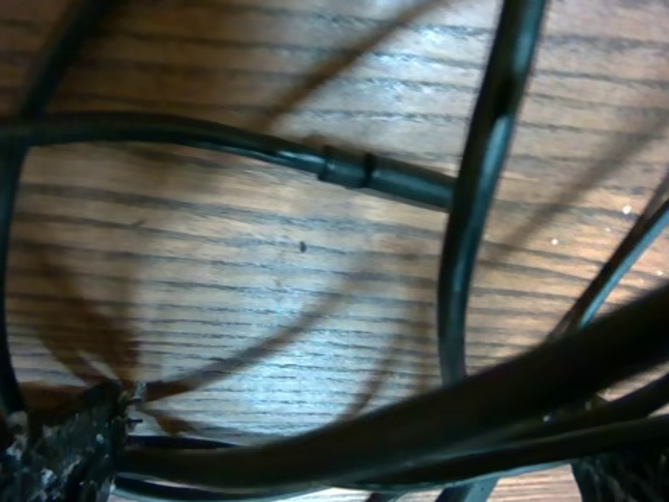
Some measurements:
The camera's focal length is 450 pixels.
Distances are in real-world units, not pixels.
**Question:** What distance is there between pixel (233, 179) and pixel (32, 138)? Reply in plain English.
**Answer:** Measured in 3D, the distance from pixel (233, 179) to pixel (32, 138) is 0.033 m.

**Question:** How far does pixel (569, 470) sit from pixel (201, 246)? Reply in plain English.
**Answer:** The 3D distance between pixel (201, 246) and pixel (569, 470) comes to 0.148 m.

**Question:** Report the depth value at pixel (411, 59). Reply in plain English.
**Answer:** Pixel (411, 59) sits 0.083 m from the camera.

**Question:** Quick one: depth of pixel (233, 179)? Reply in plain English.
**Answer:** The camera is separated from pixel (233, 179) by 0.088 m.

**Question:** How far is pixel (485, 271) from me, looking through this camera? Reply in plain English.
**Answer:** The z-distance from the camera to pixel (485, 271) is 0.108 m.

**Question:** From this vantage point, how far off is pixel (201, 246)? Reply in plain English.
**Answer:** In camera coordinates, pixel (201, 246) has a depth of 0.093 m.

**Question:** Work out how far pixel (411, 59) is from pixel (245, 187). Reply in plain English.
**Answer:** The estimated distance from pixel (245, 187) to pixel (411, 59) is 0.039 m.

